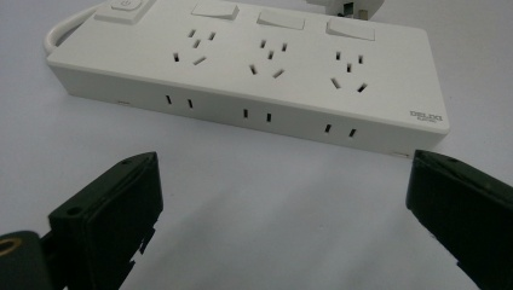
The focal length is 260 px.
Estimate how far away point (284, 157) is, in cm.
14.0
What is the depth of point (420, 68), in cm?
14.7
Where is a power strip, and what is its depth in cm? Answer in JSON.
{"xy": [324, 79], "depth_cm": 14.0}
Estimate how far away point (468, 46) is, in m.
0.200
